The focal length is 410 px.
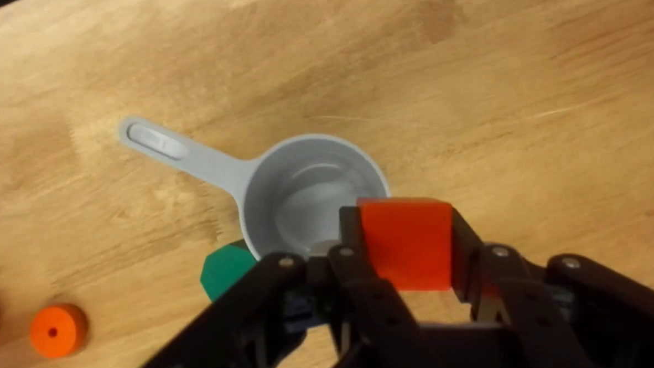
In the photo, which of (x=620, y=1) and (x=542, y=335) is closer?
(x=542, y=335)

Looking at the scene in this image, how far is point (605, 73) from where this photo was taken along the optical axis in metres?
0.275

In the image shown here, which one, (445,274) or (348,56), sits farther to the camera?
(348,56)

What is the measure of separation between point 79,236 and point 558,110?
350mm

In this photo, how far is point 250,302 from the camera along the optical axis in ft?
0.330

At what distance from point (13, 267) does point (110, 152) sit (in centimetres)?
11.3

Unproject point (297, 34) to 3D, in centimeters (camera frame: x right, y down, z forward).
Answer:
(-2.1, -10.7, 29.2)

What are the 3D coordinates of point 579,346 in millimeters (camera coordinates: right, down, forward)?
(50, 32, 80)

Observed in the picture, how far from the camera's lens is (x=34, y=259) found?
300 millimetres

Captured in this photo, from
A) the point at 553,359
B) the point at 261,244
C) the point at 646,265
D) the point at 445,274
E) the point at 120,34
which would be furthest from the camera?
the point at 120,34

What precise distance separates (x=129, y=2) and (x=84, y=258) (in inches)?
7.56

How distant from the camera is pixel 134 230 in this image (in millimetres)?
295

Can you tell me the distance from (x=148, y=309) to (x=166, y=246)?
0.155 feet

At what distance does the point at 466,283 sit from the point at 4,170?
0.337m

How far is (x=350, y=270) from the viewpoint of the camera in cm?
11.6

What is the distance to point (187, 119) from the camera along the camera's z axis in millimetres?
295

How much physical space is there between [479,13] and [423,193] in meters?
0.131

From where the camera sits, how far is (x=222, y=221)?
29.0cm

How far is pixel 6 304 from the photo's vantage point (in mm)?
300

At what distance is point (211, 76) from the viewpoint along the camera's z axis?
295 mm

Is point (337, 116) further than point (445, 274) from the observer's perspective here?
Yes

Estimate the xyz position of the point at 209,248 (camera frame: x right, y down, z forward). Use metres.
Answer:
(-0.084, 0.046, 0.290)

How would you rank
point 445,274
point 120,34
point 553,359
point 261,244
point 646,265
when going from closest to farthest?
point 553,359 < point 445,274 < point 261,244 < point 646,265 < point 120,34
